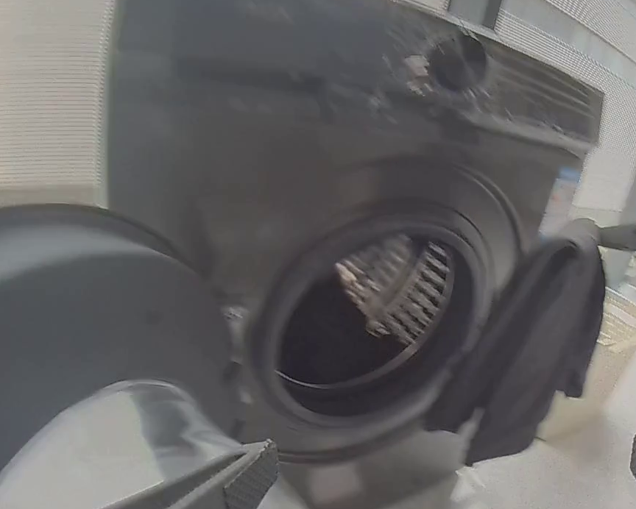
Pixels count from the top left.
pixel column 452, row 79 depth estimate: 32.8 centimetres
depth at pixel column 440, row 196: 40.4 centimetres
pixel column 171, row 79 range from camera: 27.1 centimetres
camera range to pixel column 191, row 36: 25.4 centimetres
